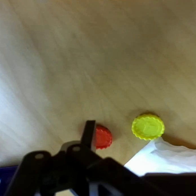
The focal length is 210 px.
In the comparison between the white packet at x=180, y=159 and the desk at x=129, y=68, the closer to the camera is the desk.
A straight line from the desk at x=129, y=68 to the red disc at x=103, y=137 would be 3 in long.
